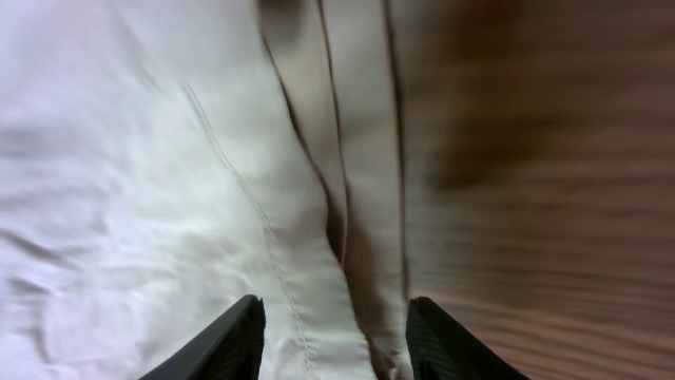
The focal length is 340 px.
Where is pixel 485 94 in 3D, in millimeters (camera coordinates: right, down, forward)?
(41, -26, 93)

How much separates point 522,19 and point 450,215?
0.197ft

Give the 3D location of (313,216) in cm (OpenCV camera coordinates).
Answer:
(-0.8, 1.1, 12.9)

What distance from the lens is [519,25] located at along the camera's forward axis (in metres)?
0.08

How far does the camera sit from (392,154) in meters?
0.11

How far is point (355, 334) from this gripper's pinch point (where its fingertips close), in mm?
74

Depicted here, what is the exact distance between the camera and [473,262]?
0.12 m

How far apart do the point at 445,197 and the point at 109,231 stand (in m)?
0.16

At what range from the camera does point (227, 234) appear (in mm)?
146

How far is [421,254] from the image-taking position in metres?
0.13

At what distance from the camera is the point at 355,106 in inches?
4.06

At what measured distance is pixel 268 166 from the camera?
122 mm

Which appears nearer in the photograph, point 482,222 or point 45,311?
point 482,222

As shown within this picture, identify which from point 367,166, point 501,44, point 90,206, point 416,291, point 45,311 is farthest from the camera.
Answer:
point 45,311

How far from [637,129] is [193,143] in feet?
0.45

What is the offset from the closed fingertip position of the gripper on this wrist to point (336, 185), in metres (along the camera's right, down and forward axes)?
(0.001, -0.036, 0.024)

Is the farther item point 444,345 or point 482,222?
point 482,222

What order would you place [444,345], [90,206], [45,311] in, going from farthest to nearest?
1. [45,311]
2. [90,206]
3. [444,345]

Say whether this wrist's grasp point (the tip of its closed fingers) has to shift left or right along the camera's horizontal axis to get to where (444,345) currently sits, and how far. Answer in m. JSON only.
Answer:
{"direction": "right", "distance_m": 0.021}

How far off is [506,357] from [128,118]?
7.12 inches

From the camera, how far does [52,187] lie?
161mm

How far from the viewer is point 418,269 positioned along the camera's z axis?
5.12 inches

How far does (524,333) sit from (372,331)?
0.06 meters

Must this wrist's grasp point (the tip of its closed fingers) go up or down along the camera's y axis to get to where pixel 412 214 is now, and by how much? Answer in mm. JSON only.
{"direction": "up", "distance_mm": 26}

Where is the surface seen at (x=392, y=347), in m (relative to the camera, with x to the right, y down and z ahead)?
(0.027, 0.074, 0.157)

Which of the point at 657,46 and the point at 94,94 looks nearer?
the point at 657,46

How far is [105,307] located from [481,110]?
23.0cm
